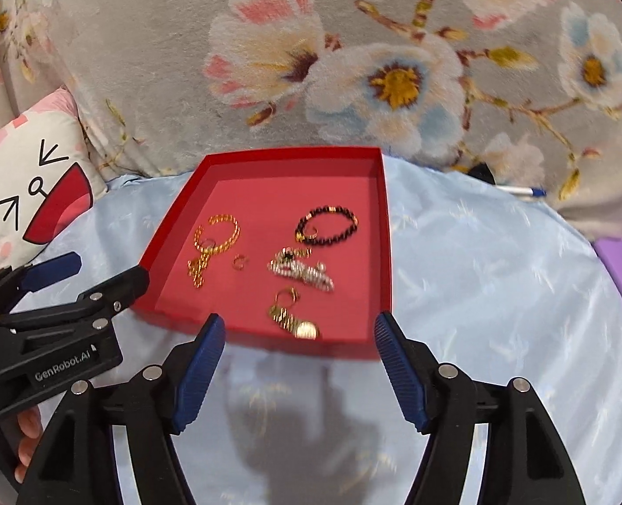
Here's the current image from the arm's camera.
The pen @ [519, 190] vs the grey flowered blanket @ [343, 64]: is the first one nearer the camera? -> no
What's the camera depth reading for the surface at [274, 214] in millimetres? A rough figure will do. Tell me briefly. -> That's 329 mm.
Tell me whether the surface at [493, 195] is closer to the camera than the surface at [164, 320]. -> no
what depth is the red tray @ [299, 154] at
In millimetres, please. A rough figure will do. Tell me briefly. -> Around 338 mm.
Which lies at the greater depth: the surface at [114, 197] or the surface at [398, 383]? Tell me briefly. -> I think the surface at [114, 197].
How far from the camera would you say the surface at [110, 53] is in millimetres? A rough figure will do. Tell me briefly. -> Roughly 259 mm.
